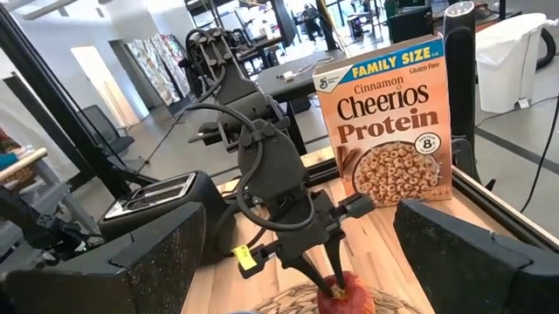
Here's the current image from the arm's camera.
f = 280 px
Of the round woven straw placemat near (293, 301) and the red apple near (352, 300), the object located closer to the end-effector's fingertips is the red apple.
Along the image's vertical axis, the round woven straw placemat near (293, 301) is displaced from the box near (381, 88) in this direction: down.
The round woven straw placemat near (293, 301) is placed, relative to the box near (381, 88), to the left in this shot.
